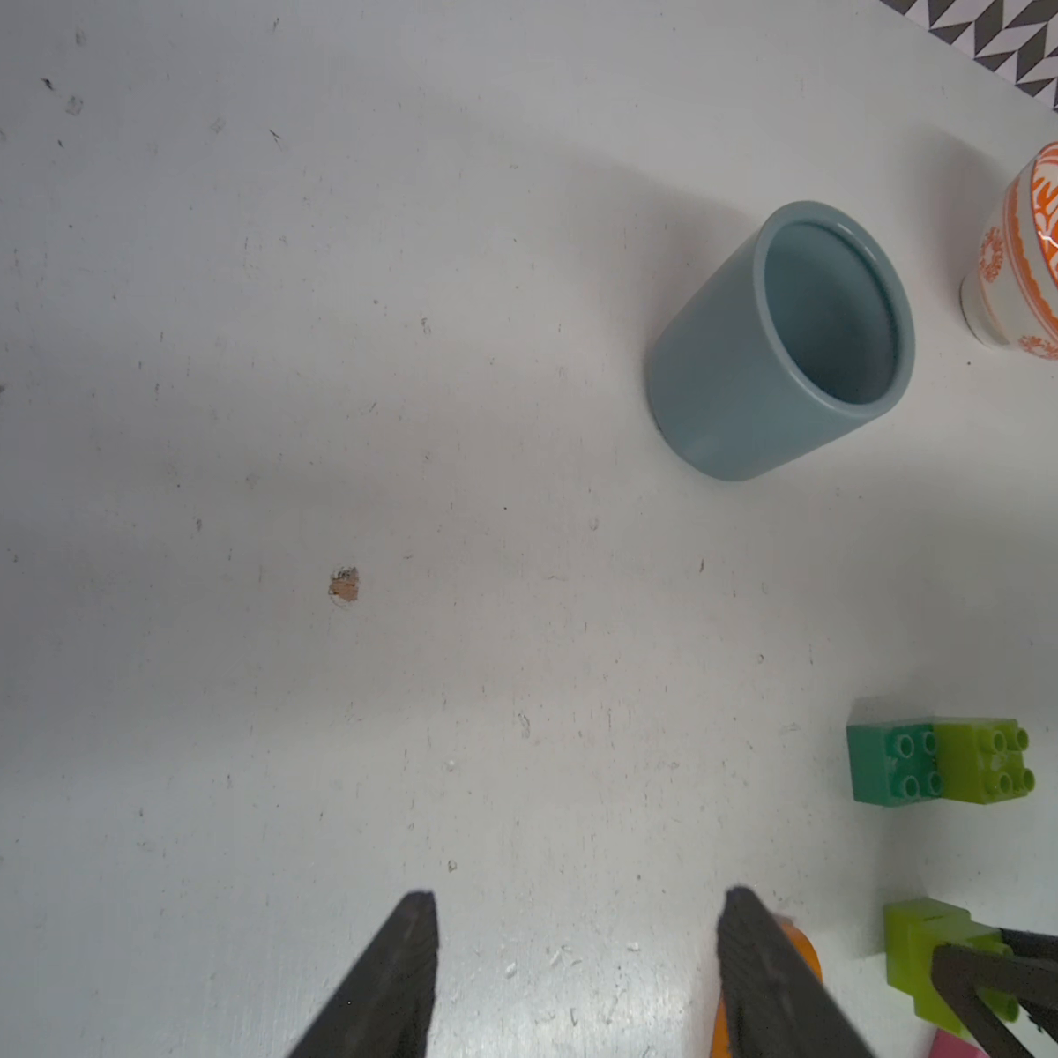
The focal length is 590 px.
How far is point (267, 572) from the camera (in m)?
0.19
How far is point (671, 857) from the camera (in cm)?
23.1
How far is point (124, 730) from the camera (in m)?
0.17
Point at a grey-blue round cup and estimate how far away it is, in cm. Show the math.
Pixel: (783, 358)
Edge pixels: (710, 279), (855, 428)
Apparent size = √((855 − 710)² + (428 − 279)²) = 208 px
Physical size ≈ 7.2 cm
Depth = focal length × physical size ÷ apparent size = 590 × 7.2 ÷ 208 = 20.4 cm
